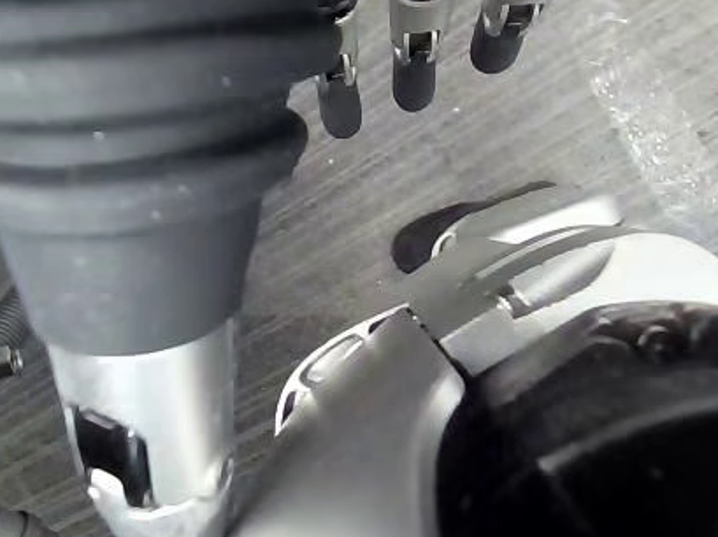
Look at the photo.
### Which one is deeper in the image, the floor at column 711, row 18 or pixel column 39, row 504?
Pixel column 39, row 504 is further away.

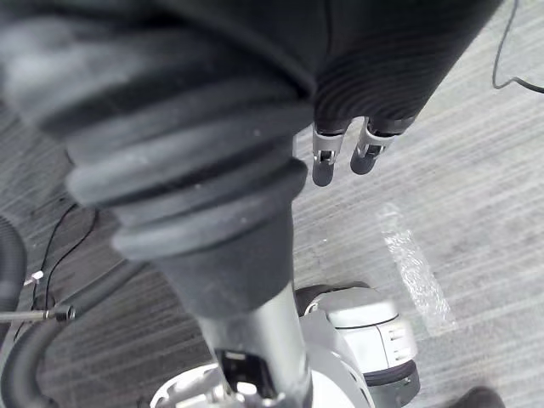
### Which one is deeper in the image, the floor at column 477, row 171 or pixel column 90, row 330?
Pixel column 90, row 330 is further away.

